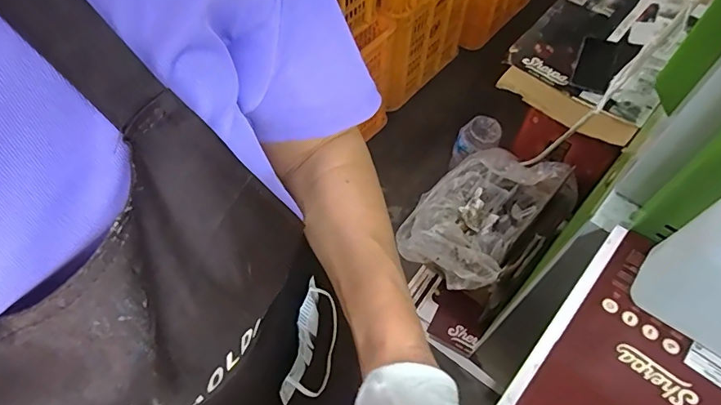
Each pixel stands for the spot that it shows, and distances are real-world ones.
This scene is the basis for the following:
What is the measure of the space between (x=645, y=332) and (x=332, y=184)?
0.971 feet

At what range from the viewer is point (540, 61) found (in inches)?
43.83

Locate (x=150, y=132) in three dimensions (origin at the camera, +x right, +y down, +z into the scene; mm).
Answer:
(-84, -28, 175)

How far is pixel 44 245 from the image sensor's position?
0.168m

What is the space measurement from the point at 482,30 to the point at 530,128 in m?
0.666

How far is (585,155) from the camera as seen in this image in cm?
124.3

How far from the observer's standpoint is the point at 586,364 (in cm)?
39.3

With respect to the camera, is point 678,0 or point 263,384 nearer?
point 263,384

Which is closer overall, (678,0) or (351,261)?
(351,261)

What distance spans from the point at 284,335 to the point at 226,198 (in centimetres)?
15.9

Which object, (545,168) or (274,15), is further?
(545,168)

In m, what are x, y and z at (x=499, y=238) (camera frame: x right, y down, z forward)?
(0.330, 0.084, 1.124)

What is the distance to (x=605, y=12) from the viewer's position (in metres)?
1.262

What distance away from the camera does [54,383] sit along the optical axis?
15.9 centimetres

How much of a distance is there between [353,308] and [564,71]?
102.8 cm

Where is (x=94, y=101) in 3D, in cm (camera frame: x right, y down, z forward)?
(-9.8, -3.7, 15.8)

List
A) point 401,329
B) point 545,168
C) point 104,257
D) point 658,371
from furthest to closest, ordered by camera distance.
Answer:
point 545,168, point 658,371, point 401,329, point 104,257

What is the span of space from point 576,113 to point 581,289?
2.429 ft

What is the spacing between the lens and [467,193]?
1137 mm

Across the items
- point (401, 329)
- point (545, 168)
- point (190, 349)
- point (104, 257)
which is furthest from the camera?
point (545, 168)

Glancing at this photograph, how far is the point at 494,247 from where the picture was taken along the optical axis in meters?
1.109

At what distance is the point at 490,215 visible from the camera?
1171 millimetres
